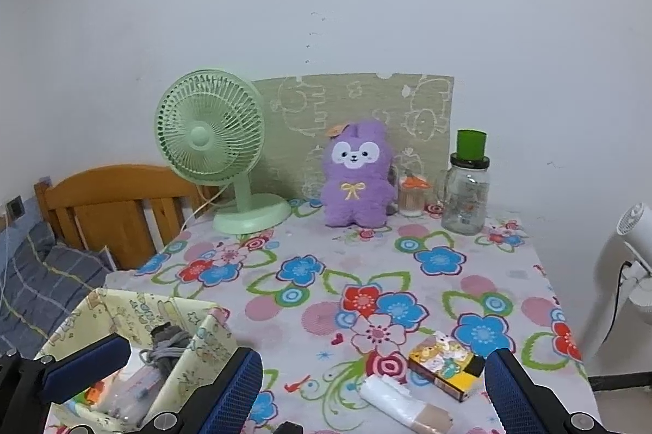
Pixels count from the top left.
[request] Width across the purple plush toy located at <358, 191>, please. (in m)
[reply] My estimate is 0.122 metres.
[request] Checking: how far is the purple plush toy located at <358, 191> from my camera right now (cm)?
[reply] About 60.8 centimetres.
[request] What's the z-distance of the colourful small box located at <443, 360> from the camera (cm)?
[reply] Somewhere near 32.7 centimetres.
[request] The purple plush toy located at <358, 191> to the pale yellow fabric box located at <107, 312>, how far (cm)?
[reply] Around 46.2 centimetres, point to point.
